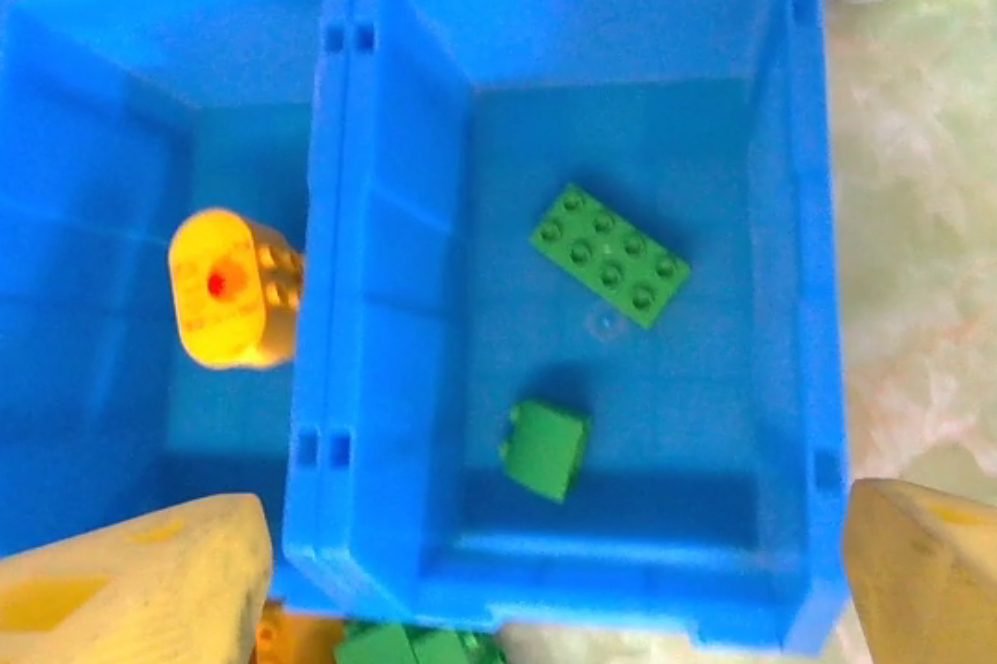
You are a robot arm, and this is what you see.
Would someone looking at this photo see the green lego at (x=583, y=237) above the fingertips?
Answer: Yes.
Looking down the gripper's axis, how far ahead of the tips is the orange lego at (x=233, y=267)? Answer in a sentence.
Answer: In the gripper's forward direction, the gap from the tips to the orange lego at (x=233, y=267) measures 7.3in.
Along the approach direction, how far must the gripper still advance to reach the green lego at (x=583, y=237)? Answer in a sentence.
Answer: The gripper's remaining advance to be level with the green lego at (x=583, y=237) is 8.3in.
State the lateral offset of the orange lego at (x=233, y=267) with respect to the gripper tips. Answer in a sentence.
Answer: With respect to the gripper tips, the lateral displacement of the orange lego at (x=233, y=267) is 4.9in to the left.
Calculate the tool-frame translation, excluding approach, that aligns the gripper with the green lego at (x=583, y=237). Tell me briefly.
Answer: Move 0.6in to the right and 2.2in down.
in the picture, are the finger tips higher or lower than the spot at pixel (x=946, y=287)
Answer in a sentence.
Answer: In the picture, the finger tips appear lower than the spot at pixel (x=946, y=287).
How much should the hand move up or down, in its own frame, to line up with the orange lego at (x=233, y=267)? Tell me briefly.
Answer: Go 2.3in down.
